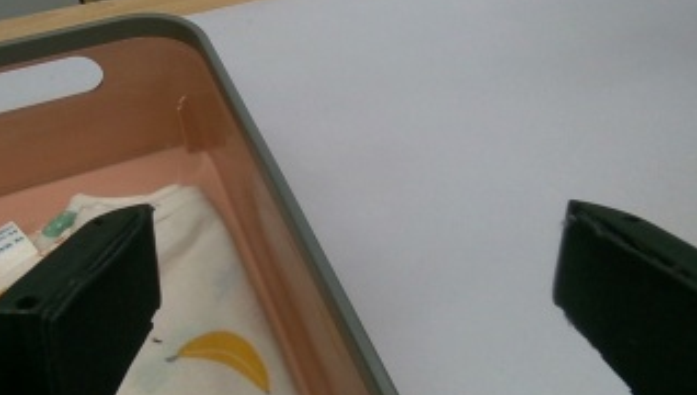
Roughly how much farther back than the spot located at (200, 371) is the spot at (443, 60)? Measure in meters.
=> 0.169
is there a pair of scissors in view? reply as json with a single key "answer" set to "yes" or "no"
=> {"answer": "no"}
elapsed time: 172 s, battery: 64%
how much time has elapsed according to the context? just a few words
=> 172 seconds
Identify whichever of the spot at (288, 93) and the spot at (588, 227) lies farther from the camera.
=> spot at (288, 93)
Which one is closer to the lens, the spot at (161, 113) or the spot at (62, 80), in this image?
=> spot at (161, 113)
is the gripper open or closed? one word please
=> open
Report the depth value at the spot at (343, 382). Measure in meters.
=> 0.159
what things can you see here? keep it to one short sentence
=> a pinkish tray with a grey rim holding some white fabric with a banana print, on a white surface, plus two black gripper fingers.
